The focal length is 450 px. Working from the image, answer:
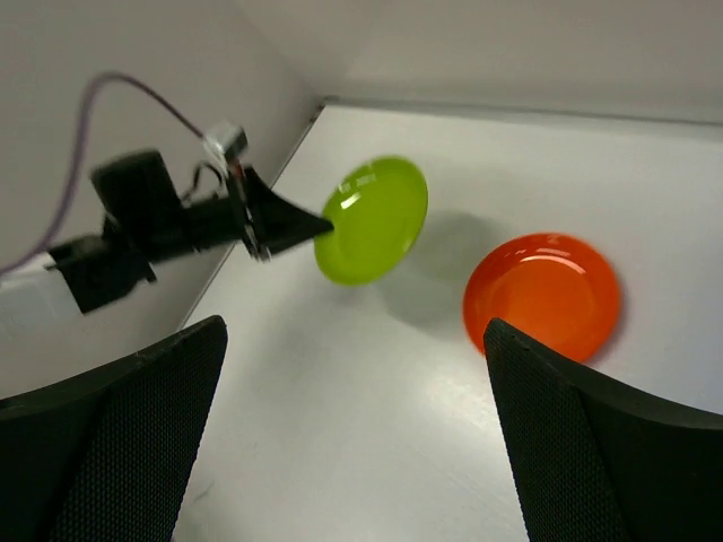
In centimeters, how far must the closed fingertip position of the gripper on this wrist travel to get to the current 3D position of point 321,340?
45.2

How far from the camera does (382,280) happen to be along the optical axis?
0.577 metres

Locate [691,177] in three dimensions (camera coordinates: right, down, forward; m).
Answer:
(0.307, -0.086, 0.420)

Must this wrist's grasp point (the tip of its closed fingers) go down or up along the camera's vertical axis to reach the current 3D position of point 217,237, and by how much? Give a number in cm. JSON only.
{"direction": "up", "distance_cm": 5.1}

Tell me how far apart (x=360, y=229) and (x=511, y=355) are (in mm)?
392

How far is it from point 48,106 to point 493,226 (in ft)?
2.070

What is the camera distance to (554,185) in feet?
1.639

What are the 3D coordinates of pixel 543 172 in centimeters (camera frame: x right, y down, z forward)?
(20.1, -11.1, 51.4)

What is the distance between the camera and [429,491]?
0.427 meters

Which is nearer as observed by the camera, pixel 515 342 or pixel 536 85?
pixel 515 342

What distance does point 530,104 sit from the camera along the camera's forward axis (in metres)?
0.565

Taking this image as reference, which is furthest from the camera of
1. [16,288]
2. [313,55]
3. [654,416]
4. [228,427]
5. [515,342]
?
[313,55]

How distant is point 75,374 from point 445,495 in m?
0.666

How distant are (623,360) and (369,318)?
0.932 feet

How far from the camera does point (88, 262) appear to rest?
0.411 metres

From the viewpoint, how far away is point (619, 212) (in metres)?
0.444

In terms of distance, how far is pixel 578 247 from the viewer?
437 mm

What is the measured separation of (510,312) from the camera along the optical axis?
1.499 ft

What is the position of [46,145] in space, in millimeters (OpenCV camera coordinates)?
(-466, -176, 629)

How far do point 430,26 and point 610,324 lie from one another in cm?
39.7

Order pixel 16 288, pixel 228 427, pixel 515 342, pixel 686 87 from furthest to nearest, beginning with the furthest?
pixel 228 427, pixel 686 87, pixel 16 288, pixel 515 342

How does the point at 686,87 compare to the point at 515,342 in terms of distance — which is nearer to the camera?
the point at 515,342

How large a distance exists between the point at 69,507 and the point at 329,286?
1.819ft

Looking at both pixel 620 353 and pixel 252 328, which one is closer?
pixel 620 353

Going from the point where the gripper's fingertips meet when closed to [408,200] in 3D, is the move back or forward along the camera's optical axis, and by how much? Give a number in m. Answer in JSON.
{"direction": "forward", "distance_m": 0.314}

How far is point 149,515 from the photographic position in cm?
9.8

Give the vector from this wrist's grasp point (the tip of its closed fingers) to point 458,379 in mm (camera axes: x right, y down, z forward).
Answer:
(96, 98, 313)
